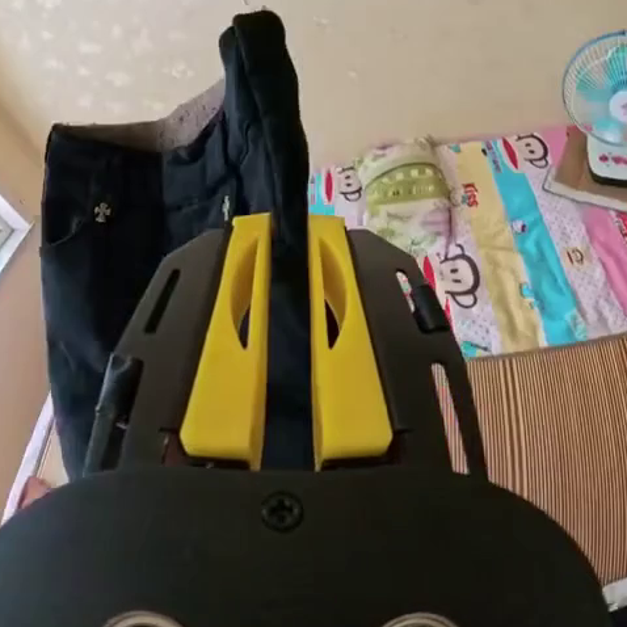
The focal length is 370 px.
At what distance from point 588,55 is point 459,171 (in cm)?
50.1

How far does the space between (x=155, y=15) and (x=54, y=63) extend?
1.606ft

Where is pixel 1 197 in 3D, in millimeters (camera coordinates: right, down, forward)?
(-1334, -428, 1162)

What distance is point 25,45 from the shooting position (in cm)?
82.6

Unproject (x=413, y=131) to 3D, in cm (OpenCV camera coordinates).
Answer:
(33.5, -56.2, 105.7)

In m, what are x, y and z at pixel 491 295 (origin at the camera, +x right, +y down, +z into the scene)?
(0.422, -0.027, 0.830)

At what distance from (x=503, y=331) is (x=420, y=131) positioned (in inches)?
26.56

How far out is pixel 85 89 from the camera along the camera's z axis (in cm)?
100.3

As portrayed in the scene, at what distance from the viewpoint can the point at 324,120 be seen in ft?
3.46

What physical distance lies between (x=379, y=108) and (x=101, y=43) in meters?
0.96

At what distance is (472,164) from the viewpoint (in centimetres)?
100.3

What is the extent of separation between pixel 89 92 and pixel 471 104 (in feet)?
4.38

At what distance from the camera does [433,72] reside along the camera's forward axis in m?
0.88

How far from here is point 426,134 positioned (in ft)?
3.47

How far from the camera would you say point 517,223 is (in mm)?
877

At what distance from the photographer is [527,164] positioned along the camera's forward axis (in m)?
0.94

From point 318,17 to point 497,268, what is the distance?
0.82 meters

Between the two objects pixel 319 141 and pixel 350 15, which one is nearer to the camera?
pixel 350 15

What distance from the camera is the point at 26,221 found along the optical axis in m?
1.29

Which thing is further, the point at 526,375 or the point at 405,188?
the point at 405,188
